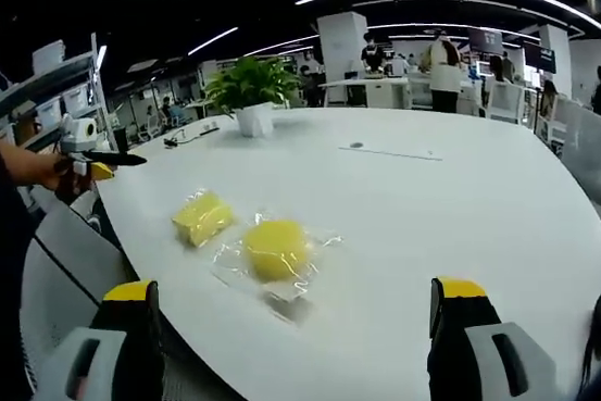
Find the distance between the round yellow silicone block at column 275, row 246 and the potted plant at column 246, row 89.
As the crow flies, the round yellow silicone block at column 275, row 246 to the potted plant at column 246, row 89 is 674 mm.
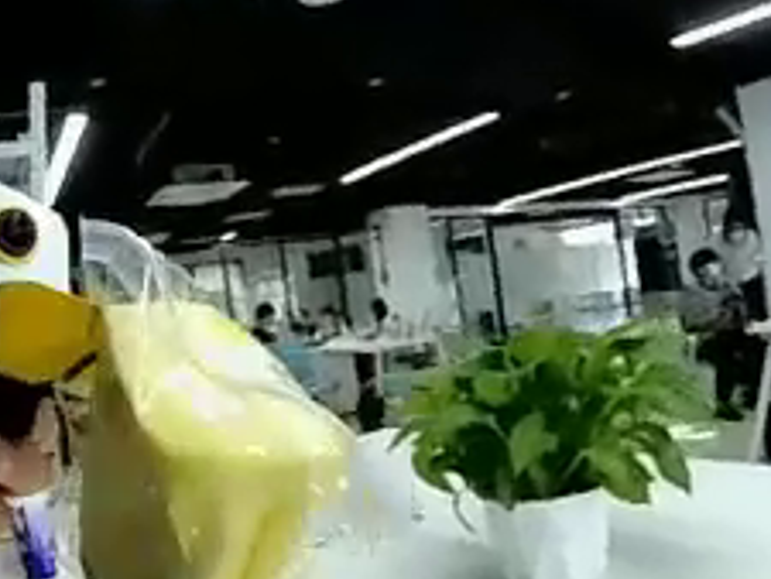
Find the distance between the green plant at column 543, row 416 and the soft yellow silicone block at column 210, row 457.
As the crow flies, the green plant at column 543, row 416 to the soft yellow silicone block at column 210, row 457 is 657 mm.
